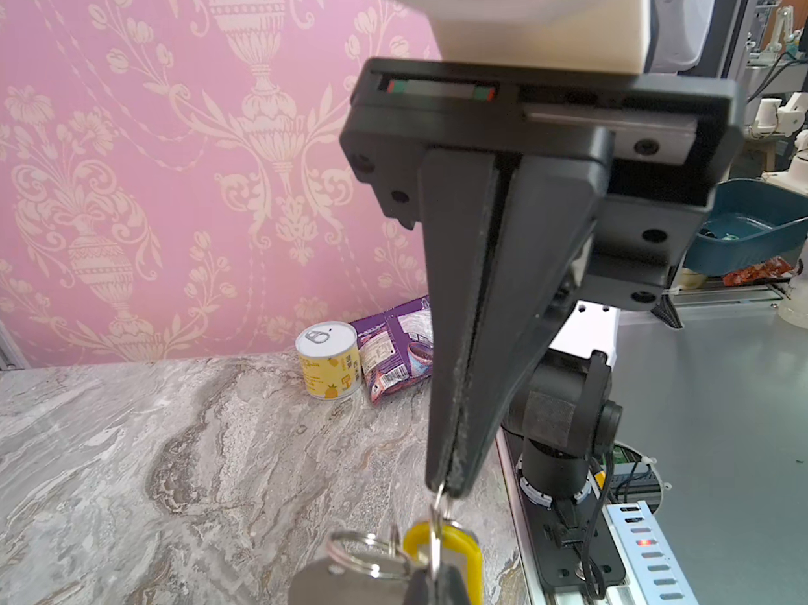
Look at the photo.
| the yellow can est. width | 2.8 inches |
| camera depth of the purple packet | 22.6 inches |
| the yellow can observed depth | 20.7 inches |
